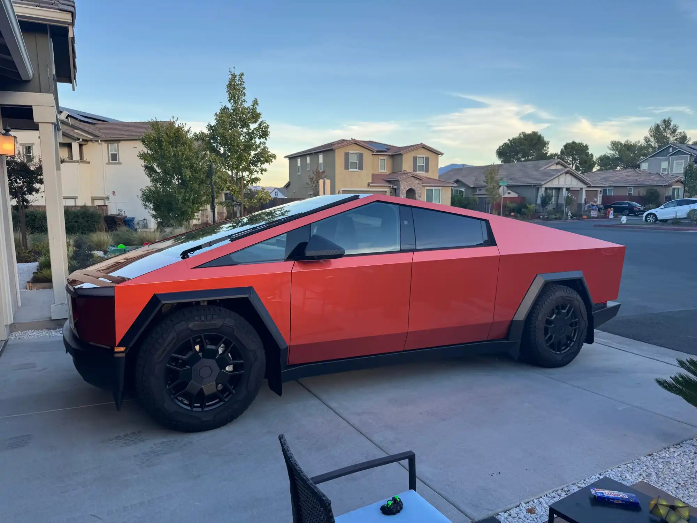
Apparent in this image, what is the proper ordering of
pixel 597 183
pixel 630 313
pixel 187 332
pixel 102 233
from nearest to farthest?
1. pixel 187 332
2. pixel 630 313
3. pixel 102 233
4. pixel 597 183

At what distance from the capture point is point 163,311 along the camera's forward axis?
137 inches

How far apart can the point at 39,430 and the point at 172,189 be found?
15901mm

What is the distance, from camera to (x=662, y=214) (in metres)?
33.8

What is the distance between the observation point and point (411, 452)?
2.15 metres

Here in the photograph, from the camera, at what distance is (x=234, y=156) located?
1933cm

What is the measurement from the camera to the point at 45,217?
73.5ft

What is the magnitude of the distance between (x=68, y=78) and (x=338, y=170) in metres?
30.5

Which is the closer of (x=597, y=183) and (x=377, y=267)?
(x=377, y=267)

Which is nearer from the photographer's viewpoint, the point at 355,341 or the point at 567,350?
the point at 355,341

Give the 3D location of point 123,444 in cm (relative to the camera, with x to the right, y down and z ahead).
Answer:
(-152, 123, 345)

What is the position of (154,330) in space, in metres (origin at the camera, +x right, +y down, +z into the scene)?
(-1.30, 0.46, 3.41)

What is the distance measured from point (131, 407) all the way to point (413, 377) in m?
2.42

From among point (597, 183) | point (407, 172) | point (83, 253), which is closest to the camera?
point (83, 253)

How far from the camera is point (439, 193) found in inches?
1674

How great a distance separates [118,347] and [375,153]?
39.4 metres

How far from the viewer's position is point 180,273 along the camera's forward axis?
347 centimetres

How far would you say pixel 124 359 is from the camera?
335cm

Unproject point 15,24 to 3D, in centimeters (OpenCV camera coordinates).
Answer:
(-273, -194, 418)

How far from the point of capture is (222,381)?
3.55 m

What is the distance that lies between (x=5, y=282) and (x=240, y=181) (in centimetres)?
1418

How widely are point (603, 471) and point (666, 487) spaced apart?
12.9 inches

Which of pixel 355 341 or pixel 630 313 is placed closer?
pixel 355 341
